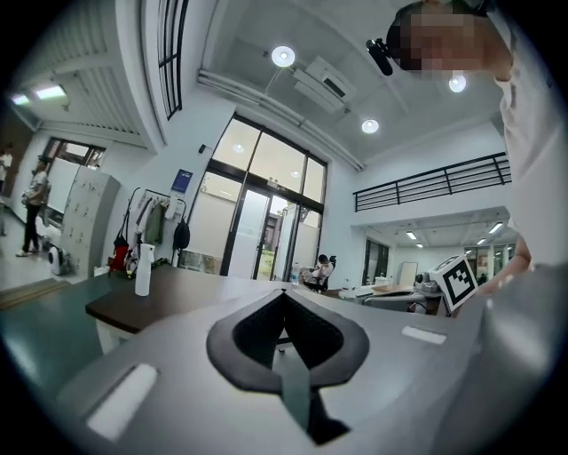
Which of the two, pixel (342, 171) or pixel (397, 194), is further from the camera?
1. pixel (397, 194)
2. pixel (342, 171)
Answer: 2.
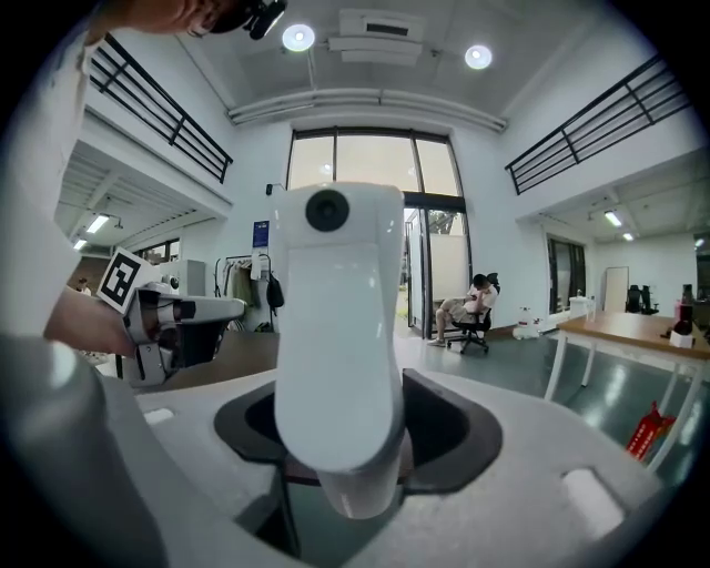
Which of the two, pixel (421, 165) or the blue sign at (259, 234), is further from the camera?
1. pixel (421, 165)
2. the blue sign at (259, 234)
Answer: 1.
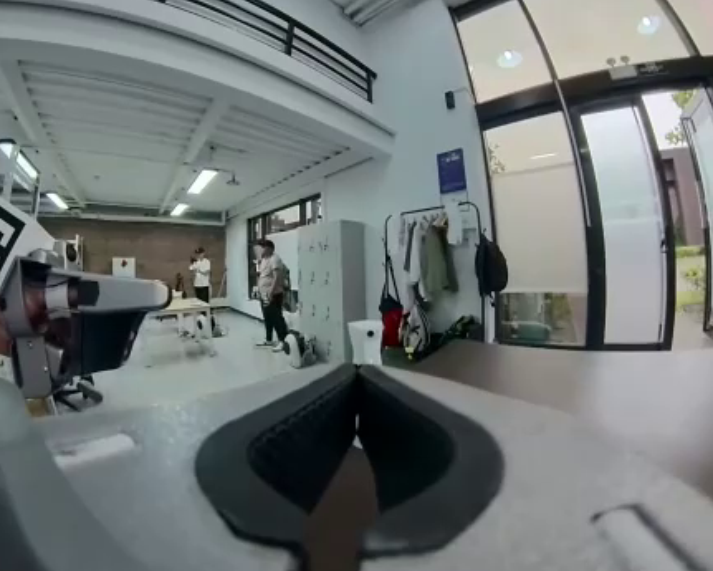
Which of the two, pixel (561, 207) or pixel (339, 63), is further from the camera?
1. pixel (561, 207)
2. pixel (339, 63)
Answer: 2.
